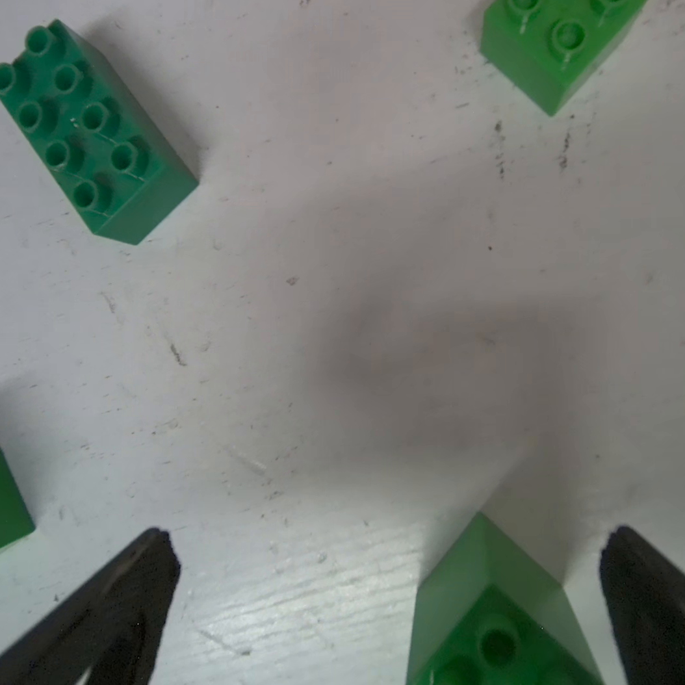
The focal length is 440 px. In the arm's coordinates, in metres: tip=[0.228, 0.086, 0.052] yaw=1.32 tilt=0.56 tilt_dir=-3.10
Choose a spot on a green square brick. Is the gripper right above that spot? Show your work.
Green square brick: at (494, 597)
Going straight down, the gripper lands at: (416, 483)
Error right in the image ≈ 0.022 m
Error up in the image ≈ -0.011 m
Image right, in the arm's axes = (cos(yaw), sin(yaw)) = (cos(1.32), sin(1.32)) = (0.248, 0.969)
Image up, in the arm's axes = (-sin(yaw), cos(yaw)) = (-0.969, 0.248)
Move = error right × image right + error up × image up = 0.022 × (0.248, 0.969) + (-0.011) × (-0.969, 0.248) = (0.016, 0.019) m
New position = tip + move = (0.228, 0.086) + (0.016, 0.019) = (0.244, 0.105) m
Distance to move = √(0.016² + 0.019²) = 0.025 m
Lined up (within 0.02 m)? 0.025 ≥ 0.02, so no
